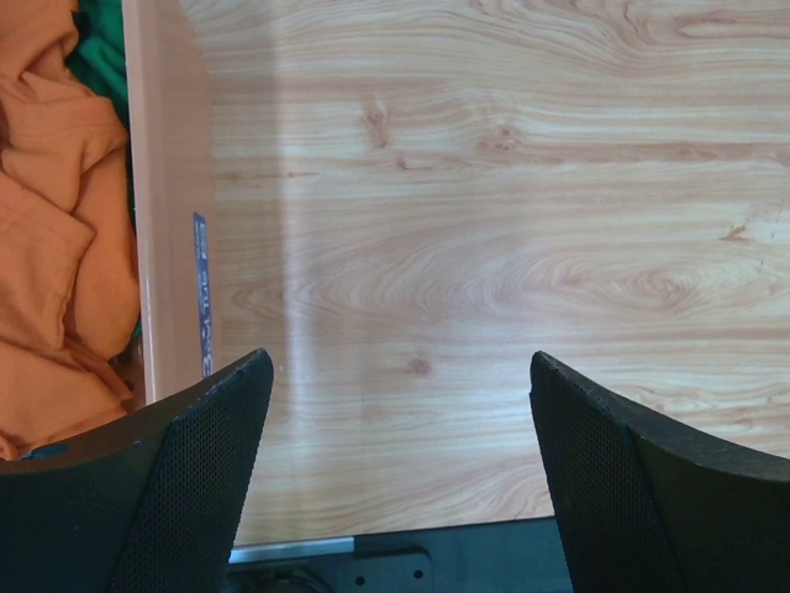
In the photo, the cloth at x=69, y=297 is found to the left of the gripper.
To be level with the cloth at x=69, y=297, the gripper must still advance 3 inches.
